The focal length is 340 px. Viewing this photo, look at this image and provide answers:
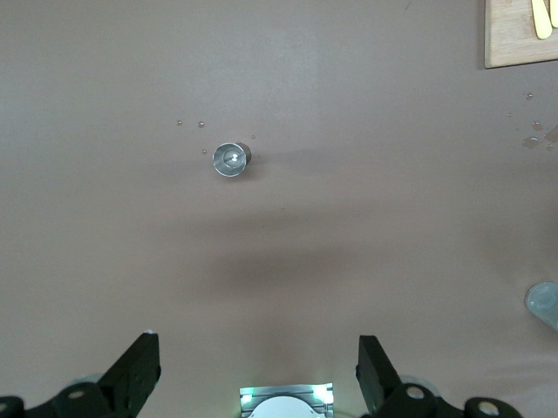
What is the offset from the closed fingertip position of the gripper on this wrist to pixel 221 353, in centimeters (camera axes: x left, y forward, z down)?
(11.2, 51.7, 22.2)

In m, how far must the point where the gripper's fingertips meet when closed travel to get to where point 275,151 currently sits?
0.460

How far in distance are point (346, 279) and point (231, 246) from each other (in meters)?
0.229

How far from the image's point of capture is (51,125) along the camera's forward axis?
22.74 inches

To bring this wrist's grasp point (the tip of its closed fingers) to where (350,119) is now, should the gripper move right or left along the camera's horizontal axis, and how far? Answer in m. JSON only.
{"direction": "right", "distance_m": 0.128}

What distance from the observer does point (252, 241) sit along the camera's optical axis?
0.629m

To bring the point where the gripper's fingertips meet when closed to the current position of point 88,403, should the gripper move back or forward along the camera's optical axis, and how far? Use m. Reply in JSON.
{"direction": "back", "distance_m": 0.066}

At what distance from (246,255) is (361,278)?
224mm

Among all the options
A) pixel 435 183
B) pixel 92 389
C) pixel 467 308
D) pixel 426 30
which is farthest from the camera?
pixel 467 308

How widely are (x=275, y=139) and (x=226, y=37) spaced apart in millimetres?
182

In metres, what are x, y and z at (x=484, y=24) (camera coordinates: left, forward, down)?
(-0.330, 0.546, -0.307)

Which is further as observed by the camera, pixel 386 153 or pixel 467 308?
pixel 467 308

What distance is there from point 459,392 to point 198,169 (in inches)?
27.62

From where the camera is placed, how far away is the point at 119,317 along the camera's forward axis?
66.2cm

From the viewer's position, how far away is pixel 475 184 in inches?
23.91

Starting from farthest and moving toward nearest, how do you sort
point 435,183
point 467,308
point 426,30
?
point 467,308
point 435,183
point 426,30

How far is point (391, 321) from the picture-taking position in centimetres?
66.9

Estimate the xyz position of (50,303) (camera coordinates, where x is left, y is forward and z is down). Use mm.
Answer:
(453, 653, 177)

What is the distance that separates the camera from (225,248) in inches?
24.86

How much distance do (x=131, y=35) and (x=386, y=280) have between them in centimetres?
62.4

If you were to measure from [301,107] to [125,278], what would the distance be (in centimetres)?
45.5

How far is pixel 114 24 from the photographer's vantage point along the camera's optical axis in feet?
1.780

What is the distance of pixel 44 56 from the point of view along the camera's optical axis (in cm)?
55.2

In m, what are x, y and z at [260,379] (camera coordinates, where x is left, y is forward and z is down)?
(0.046, 0.696, 0.345)

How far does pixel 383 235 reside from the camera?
62.9cm

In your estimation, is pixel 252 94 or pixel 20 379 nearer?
pixel 252 94

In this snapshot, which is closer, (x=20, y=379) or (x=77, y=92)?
(x=77, y=92)
